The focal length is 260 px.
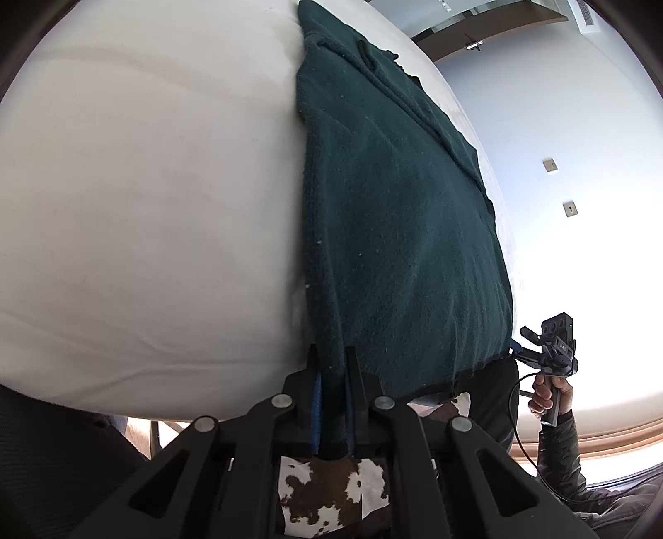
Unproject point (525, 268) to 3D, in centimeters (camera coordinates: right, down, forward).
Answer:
(116.7, -9.7, 121.9)

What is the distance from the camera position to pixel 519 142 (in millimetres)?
1195

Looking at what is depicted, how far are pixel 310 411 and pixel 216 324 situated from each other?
4.9 cm

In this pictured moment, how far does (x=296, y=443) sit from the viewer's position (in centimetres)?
6.8

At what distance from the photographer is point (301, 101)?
15.2 cm

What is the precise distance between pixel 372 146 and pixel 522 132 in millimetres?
1871

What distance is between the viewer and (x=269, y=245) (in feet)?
0.379

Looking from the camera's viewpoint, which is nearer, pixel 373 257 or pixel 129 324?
pixel 129 324

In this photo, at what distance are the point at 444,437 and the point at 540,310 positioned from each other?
1605 mm

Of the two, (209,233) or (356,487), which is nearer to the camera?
(209,233)

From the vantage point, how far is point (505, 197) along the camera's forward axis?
1.312m

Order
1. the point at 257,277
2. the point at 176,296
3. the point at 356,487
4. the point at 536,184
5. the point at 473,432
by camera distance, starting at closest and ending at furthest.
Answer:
1. the point at 473,432
2. the point at 176,296
3. the point at 257,277
4. the point at 356,487
5. the point at 536,184

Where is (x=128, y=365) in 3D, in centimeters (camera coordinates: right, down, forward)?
(-7.4, 2.9, 6.7)

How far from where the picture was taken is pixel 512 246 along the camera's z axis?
59.2 centimetres

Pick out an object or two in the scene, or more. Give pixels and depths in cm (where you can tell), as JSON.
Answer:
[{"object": "white bed", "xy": [145, 207], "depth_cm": 7.9}, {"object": "dark green garment", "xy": [397, 216]}]

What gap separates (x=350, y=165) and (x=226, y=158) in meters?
0.093

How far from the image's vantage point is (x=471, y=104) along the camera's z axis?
144.4 cm

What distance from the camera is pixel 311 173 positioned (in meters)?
0.135
